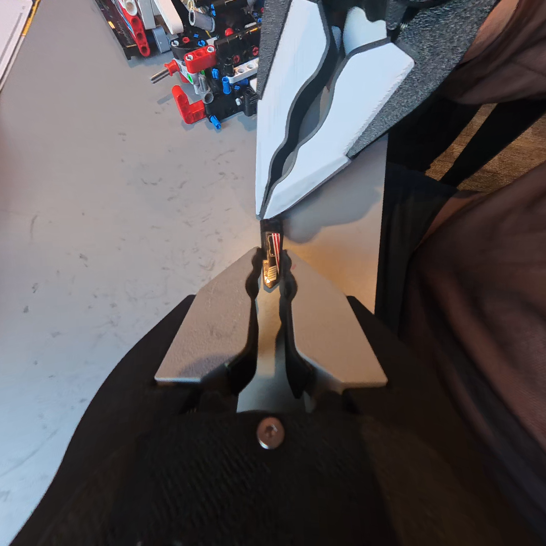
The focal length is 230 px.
I want to know how far the surface at (419,192) is from the camera.
Answer: Close to 10.9 in.
I want to know how far the surface at (545,486) is from the camera.
Answer: Depth: 5.0 in.
Estimate depth: the surface at (387,17).
Answer: Close to 3.6 in.
I'm checking: the surface at (60,450) further than 11 in from the camera? Yes or no?
Answer: No
Between the surface at (222,278) and the surface at (60,221), which is nearer the lens?
Answer: the surface at (222,278)
